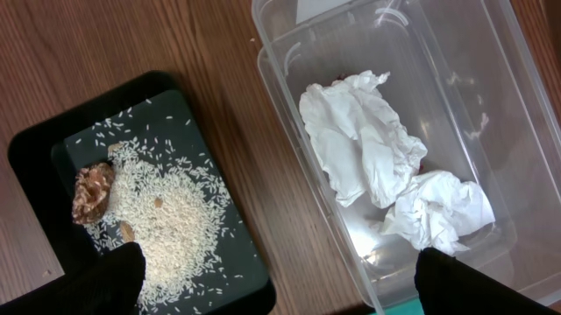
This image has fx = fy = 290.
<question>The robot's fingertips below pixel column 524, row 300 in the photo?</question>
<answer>No.</answer>
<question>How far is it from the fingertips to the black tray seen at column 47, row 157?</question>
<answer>33.9 centimetres from the fingertips.</answer>
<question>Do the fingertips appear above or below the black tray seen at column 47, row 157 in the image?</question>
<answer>In the image, the fingertips are below the black tray seen at column 47, row 157.</answer>
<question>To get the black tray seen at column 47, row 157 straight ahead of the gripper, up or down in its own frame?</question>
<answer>Move the gripper down.</answer>
